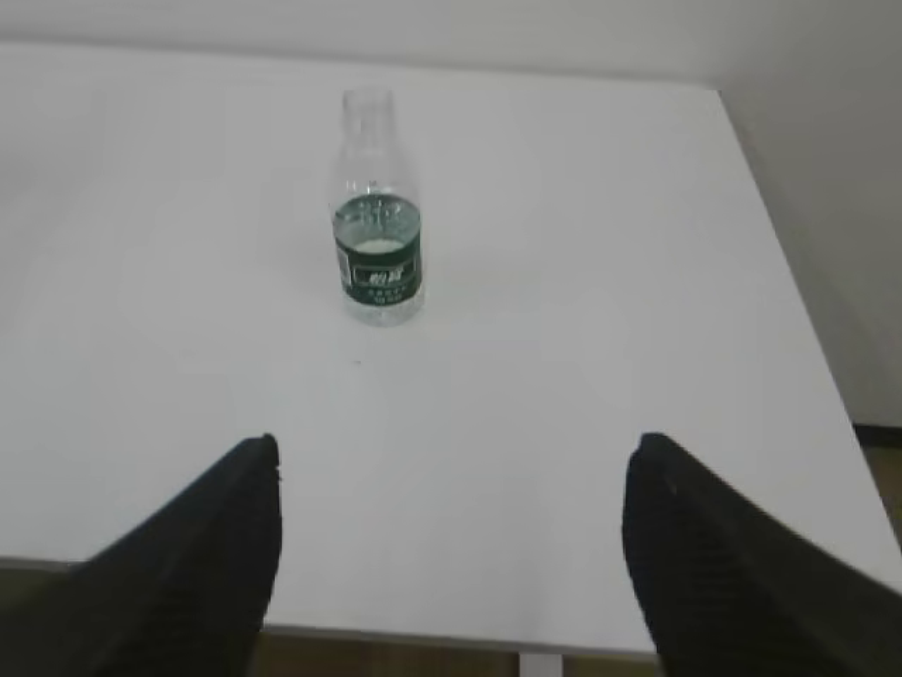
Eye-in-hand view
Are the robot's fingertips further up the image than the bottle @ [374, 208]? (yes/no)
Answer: No
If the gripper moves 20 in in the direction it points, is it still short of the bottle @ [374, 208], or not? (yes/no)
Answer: No
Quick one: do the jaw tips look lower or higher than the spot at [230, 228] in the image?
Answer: Lower
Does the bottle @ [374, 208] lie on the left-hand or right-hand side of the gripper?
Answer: Left
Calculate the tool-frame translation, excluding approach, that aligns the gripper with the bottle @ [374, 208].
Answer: Left: 1.6 in; down: 1.8 in
